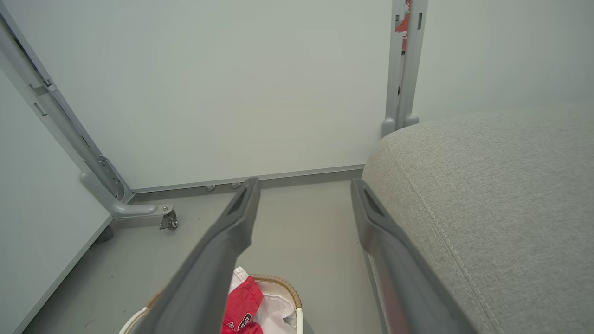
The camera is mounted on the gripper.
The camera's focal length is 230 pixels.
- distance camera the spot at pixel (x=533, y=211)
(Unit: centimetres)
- The camera is 22cm from the spot at pixel (x=533, y=211).
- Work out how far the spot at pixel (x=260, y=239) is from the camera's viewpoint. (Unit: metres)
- Looks like 0.72m.
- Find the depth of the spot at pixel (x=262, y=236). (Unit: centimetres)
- About 73cm.
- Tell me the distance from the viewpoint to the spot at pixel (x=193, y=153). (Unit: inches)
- The camera is 31in from the spot at pixel (x=193, y=153).
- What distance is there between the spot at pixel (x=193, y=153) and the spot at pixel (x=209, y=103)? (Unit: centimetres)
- Roughly 20cm.
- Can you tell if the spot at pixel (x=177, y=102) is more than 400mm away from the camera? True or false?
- true
